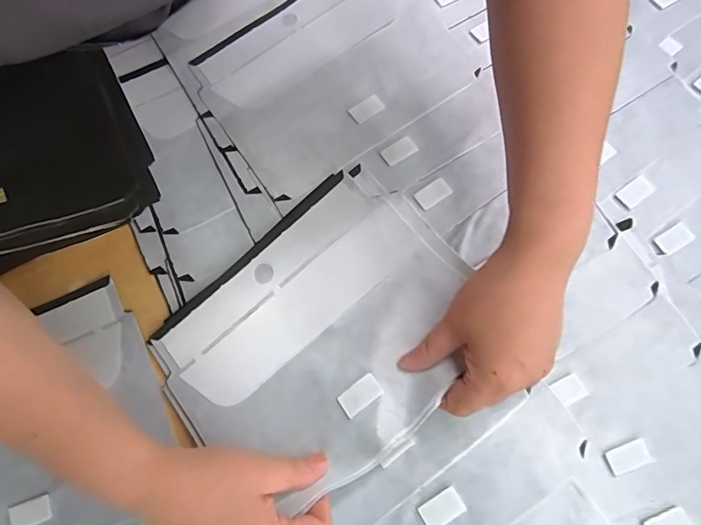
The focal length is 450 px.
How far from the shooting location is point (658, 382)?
42.9 cm

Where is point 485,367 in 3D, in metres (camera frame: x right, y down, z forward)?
(0.084, 0.066, 0.319)

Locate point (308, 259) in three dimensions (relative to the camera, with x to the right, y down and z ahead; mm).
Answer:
(-41, -5, 411)

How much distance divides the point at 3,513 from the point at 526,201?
472 millimetres

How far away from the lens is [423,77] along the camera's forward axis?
0.457m

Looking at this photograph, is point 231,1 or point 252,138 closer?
point 252,138

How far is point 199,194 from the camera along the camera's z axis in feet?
1.415

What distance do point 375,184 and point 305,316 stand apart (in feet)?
0.454

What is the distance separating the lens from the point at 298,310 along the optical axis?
0.399 m

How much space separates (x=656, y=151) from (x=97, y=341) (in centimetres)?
55.9

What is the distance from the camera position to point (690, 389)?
43.4 centimetres

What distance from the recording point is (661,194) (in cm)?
46.4

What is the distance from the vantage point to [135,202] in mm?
408

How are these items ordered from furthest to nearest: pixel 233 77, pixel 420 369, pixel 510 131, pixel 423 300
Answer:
pixel 233 77 > pixel 423 300 > pixel 420 369 > pixel 510 131

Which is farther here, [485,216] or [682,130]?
[682,130]

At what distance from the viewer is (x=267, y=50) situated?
454mm

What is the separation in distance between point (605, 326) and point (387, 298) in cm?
18.8

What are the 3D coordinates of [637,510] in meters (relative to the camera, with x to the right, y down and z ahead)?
(0.217, 0.188, 0.411)

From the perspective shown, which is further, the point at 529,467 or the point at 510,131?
the point at 529,467

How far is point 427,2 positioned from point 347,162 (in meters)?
0.207

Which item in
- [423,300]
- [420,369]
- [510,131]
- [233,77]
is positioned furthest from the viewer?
[233,77]

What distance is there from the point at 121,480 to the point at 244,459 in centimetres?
7.8

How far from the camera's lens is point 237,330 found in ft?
1.305
